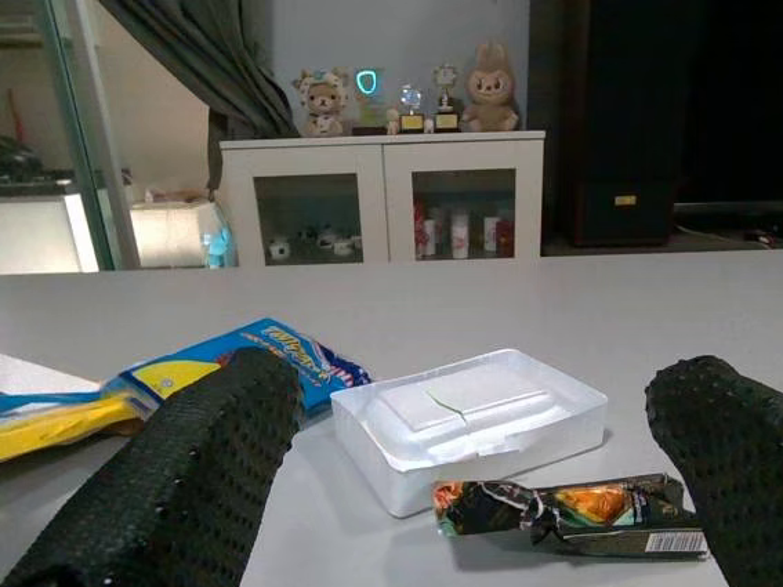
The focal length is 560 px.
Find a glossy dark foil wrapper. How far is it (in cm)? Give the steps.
Position in the image: (571, 508)
Opposite edges: (570, 485), (570, 551)
Size in the image = 551 - 485 = 66 px
Actual size ≈ 2.8 cm
Distance from the camera = focal length · actual size / size in the image = 560 · 2.8 / 66 = 23.8 cm
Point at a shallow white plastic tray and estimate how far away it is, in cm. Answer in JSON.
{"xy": [471, 415], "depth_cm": 32.5}
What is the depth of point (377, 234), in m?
1.264
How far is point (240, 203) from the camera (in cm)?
122.3
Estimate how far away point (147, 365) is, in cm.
36.3
